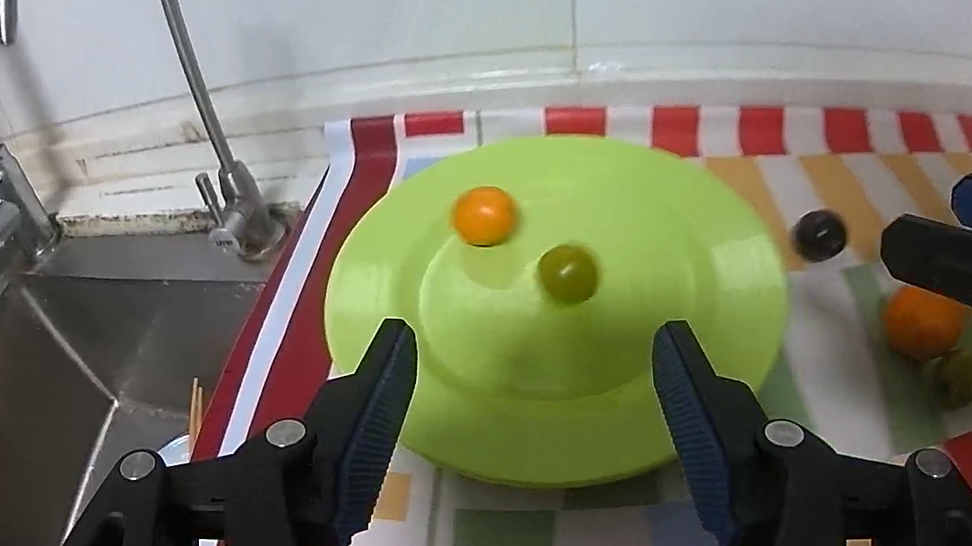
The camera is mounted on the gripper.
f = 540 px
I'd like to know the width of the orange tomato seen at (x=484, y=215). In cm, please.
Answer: 3.6
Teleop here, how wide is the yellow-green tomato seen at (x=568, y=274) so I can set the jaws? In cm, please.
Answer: 2.8
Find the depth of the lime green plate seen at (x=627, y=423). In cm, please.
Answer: 18.7
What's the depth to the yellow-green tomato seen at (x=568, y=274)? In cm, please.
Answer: 23.9
